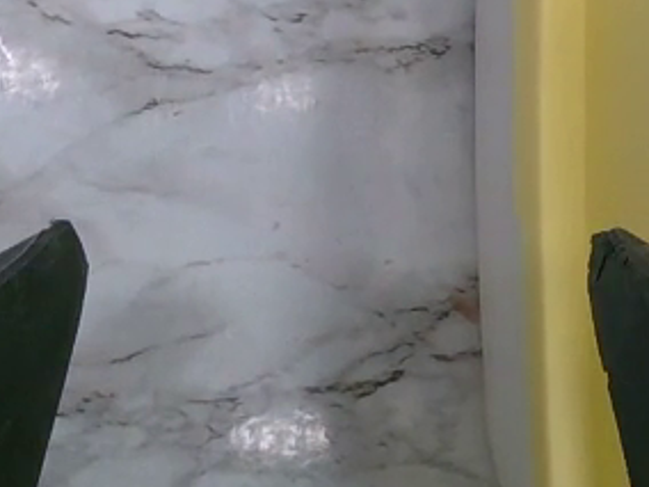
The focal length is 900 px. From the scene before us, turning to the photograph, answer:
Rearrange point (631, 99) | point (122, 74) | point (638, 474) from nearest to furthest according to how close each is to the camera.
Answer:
1. point (638, 474)
2. point (631, 99)
3. point (122, 74)

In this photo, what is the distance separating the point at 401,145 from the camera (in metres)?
0.270

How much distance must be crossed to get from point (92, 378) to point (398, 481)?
0.310 ft

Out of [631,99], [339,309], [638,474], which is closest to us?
[638,474]

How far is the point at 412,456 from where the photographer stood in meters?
0.274

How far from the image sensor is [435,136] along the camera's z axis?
0.894 ft

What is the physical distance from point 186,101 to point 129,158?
22mm

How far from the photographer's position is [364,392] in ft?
0.883

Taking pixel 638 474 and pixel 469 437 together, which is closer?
pixel 638 474

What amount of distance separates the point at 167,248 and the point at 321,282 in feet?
0.148

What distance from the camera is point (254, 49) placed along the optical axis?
25.5 cm

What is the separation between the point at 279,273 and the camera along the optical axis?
0.260 meters

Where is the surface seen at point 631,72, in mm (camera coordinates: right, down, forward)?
(63, -35, 178)

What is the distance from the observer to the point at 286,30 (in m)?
0.258

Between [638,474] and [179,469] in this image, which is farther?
[179,469]

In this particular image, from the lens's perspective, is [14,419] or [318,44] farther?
[318,44]

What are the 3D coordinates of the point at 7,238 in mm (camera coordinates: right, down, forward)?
(-82, -2, 238)

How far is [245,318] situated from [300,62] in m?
0.075

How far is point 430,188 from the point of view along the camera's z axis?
0.895ft

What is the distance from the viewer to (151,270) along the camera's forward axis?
0.249m

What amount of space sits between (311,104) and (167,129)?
0.042 meters

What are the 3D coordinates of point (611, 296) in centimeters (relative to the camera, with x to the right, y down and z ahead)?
(4.4, 0.8, 13.7)

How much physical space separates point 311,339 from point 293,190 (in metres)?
0.043
